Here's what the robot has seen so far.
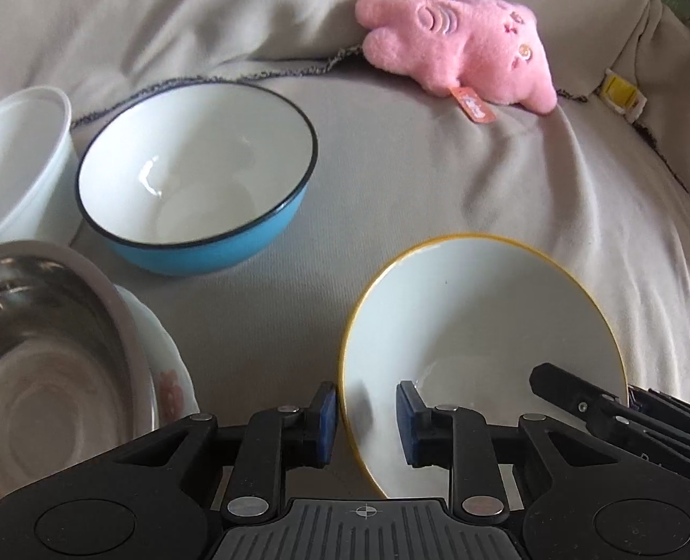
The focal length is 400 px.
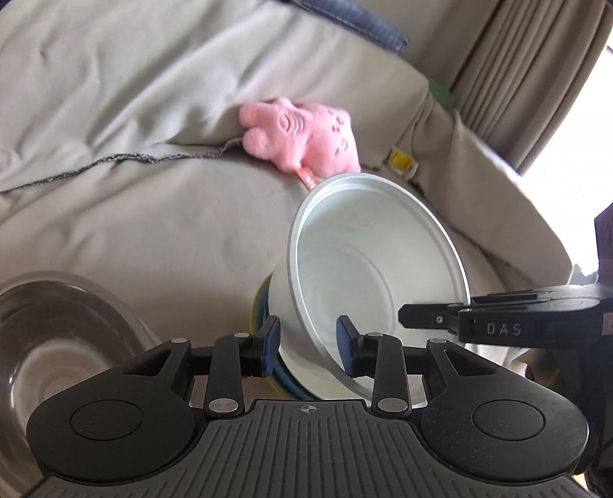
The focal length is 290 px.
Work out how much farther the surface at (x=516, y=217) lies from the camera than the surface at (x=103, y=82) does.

303 mm

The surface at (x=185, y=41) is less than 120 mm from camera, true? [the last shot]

no

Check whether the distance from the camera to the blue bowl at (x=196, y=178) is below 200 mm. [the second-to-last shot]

no

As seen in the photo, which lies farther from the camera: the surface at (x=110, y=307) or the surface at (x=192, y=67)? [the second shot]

the surface at (x=192, y=67)

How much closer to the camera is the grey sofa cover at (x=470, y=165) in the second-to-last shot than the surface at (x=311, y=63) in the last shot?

114 mm

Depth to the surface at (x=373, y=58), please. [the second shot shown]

502 mm

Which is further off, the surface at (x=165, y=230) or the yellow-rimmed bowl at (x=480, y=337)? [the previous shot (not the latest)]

the surface at (x=165, y=230)

